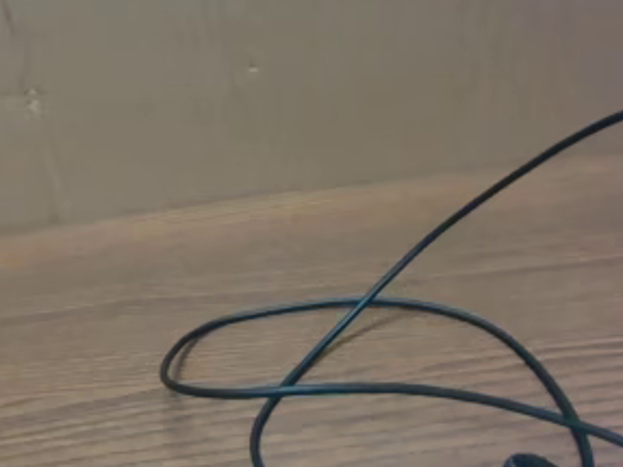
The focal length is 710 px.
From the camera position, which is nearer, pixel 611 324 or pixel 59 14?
pixel 611 324

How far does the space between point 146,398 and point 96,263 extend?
18.6 cm

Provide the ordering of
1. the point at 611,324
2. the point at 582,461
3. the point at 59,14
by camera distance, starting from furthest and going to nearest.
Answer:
1. the point at 59,14
2. the point at 611,324
3. the point at 582,461

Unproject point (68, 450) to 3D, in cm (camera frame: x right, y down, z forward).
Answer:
(-13.0, 11.8, 36.3)

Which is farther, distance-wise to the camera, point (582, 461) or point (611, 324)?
point (611, 324)

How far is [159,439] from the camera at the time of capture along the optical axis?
0.368 m

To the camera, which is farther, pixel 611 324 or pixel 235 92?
pixel 235 92

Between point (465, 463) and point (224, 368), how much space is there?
143 mm

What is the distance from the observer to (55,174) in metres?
0.612

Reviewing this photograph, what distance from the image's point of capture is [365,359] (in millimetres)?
422

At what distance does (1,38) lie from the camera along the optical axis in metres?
0.557

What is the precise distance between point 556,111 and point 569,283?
0.710ft

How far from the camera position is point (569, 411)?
37.5cm

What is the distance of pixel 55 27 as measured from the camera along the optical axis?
55.9 cm

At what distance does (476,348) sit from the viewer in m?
0.426

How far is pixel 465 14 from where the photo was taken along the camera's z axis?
0.601 m

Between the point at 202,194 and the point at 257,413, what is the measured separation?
0.296 metres

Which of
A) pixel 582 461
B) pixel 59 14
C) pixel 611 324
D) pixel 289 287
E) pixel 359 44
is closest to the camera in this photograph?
pixel 582 461

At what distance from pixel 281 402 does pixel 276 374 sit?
0.025 m

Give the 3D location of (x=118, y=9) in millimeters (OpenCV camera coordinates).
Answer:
(-158, -185, 561)

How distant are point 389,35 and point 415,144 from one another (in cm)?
9.8

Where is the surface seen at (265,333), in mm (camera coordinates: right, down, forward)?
(-30, 63, 450)

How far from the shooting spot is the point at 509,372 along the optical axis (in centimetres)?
40.5
